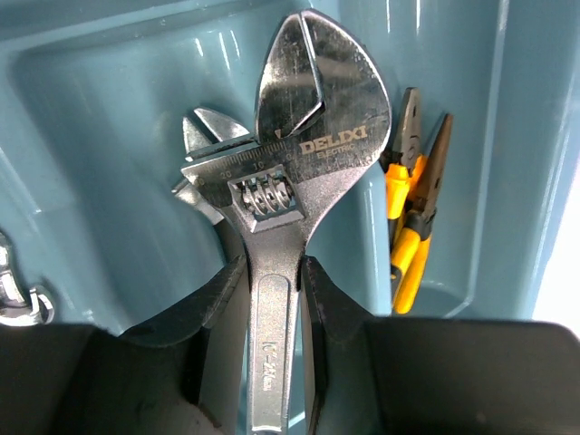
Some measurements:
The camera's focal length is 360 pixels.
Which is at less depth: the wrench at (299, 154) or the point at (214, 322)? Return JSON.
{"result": "point at (214, 322)"}
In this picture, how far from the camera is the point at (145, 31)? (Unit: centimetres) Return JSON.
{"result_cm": 13.6}
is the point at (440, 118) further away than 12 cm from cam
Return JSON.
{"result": true}
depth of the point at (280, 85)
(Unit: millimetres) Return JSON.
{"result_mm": 106}
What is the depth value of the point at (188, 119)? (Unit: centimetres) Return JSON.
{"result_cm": 16.8}
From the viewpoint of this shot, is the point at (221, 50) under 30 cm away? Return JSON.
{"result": true}
